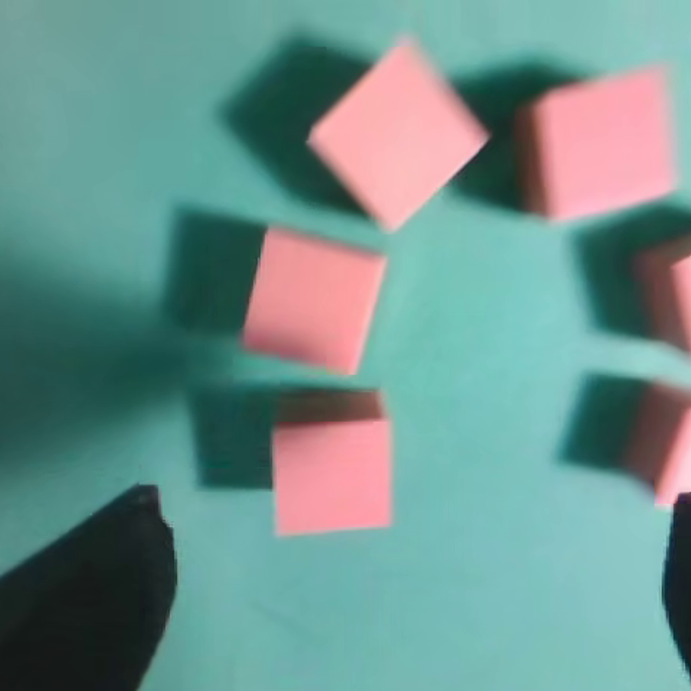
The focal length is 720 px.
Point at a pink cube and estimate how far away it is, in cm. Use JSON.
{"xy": [401, 132], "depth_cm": 19.4}
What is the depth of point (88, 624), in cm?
8.5
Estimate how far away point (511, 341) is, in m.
0.241
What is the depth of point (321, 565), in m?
0.243
